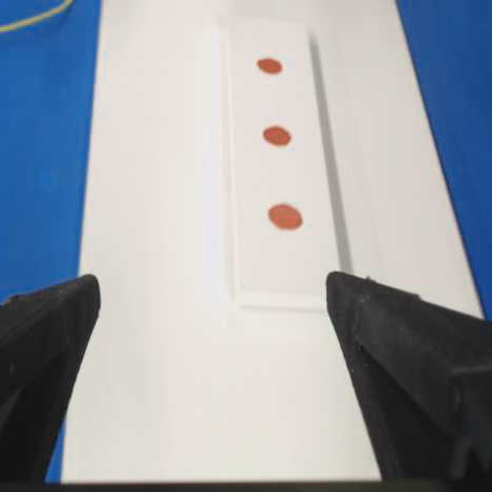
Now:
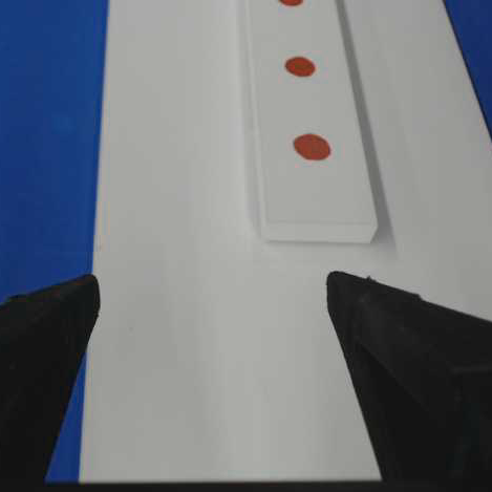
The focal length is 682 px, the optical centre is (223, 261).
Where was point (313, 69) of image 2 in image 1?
[289, 139]
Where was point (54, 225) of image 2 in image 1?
[38, 282]
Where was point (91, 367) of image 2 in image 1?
[70, 427]
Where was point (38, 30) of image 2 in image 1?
[28, 84]
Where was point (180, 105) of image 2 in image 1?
[163, 166]
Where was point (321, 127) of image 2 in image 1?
[294, 197]
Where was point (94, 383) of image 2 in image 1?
[73, 442]
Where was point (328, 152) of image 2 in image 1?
[301, 223]
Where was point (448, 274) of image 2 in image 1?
hidden
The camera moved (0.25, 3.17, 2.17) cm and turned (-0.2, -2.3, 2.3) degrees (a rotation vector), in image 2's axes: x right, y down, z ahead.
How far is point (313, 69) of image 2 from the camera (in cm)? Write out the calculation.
In image 1: (289, 139)
Lens distortion: small
With the camera's turn undone = (289, 139) rotated by (0.2, 2.3, -2.3) degrees = (312, 133)
Parallax in y = 133 − 69 = 64 px
Pixels from centre = 133 − 261 = -128 px
Depth = (focal length × move down − pixels from centre × move ahead) / parallax = (682 × 3.17 − (-128) × 2.17) / 64 = (2161.94 − (-277.76)) / 64 = 2439.7 / 64 = 38.1 cm
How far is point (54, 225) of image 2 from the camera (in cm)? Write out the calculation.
In image 1: (38, 282)
Lens distortion: small
With the camera's turn undone = (38, 282) rotated by (0.2, 2.3, -2.3) degrees = (68, 286)
Parallax in y = 286 − 225 = 61 px
Pixels from centre = 286 − 261 = 25 px
Depth = (focal length × move down − pixels from centre × move ahead) / parallax = (682 × 3.17 − 25 × 2.17) / 61 = (2161.94 − 54.25) / 61 = 2107.69 / 61 = 34.6 cm
